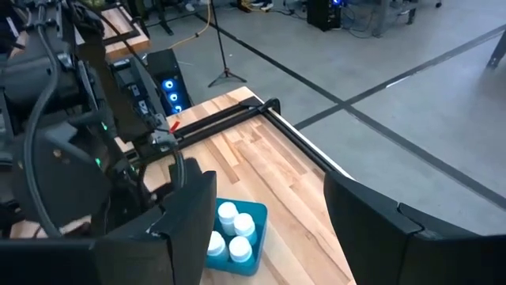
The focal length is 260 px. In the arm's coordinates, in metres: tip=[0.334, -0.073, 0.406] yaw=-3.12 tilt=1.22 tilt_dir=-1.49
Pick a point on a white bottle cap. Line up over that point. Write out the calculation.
White bottle cap: at (239, 246)
Where the gripper would land: below the picture
Offset right in the picture ≈ -0.090 m
Offset up in the picture ≈ 0.148 m
Picture right, in the arm's axes = (cos(yaw), sin(yaw)) = (cos(-3.12), sin(-3.12)) = (-1.000, -0.022)
Picture up, in the arm's axes = (-sin(yaw), cos(yaw)) = (0.022, -1.000)
Move = offset right * picture right + offset up * picture up = -0.090 * (-1.000, -0.022) + 0.148 * (0.022, -1.000) = (0.093, -0.146) m
Goal = tip + move = (0.334, -0.073) + (0.093, -0.146) = (0.427, -0.219) m
Length of the move = sqrt(0.093^2 + (-0.146)^2) = 0.173 m
Lined up to begin with (within 0.02 m)? 0.173 >= 0.02, so no
